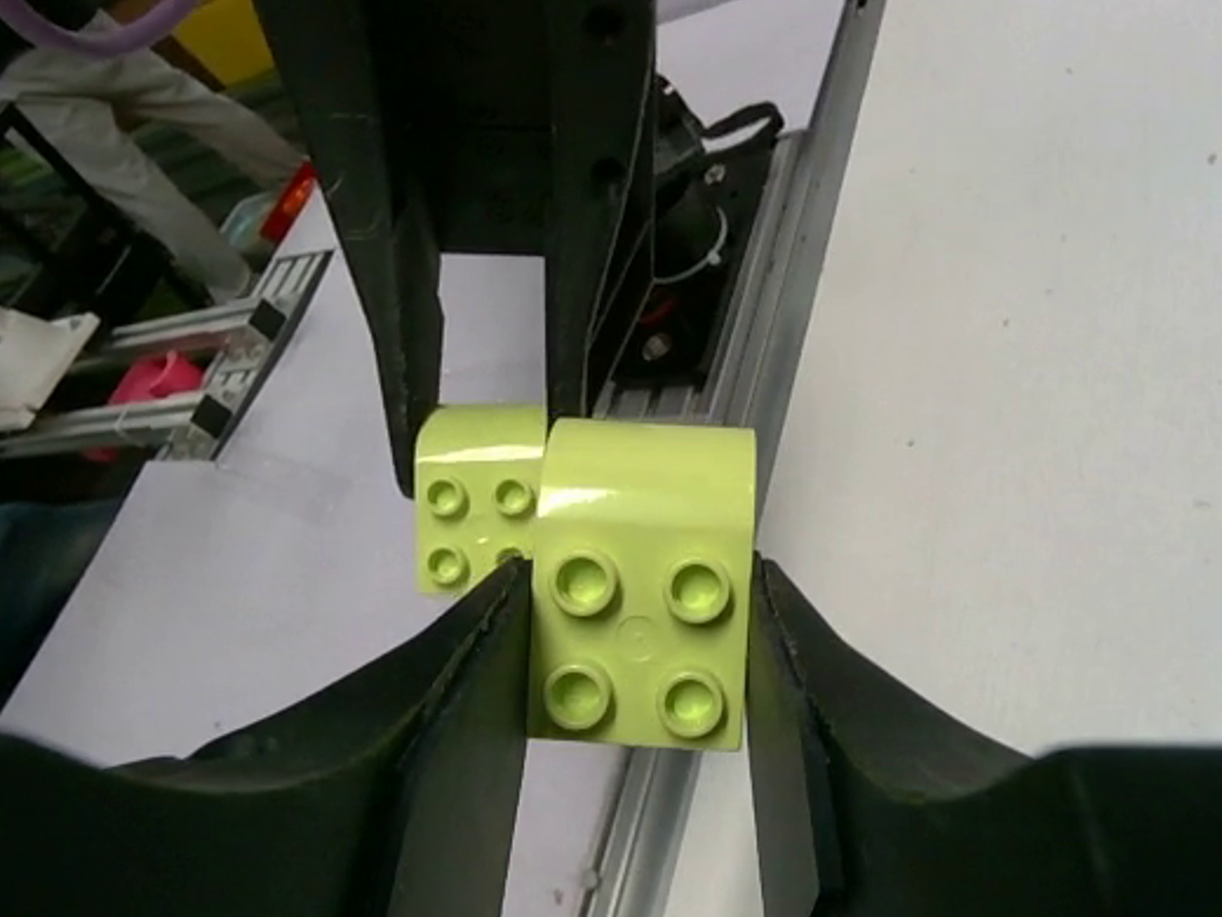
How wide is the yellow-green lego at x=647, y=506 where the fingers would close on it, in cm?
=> 3.1 cm
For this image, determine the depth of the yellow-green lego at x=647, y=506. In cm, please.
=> 13.3 cm
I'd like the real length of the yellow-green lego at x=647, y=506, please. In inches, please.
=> 1.9 in
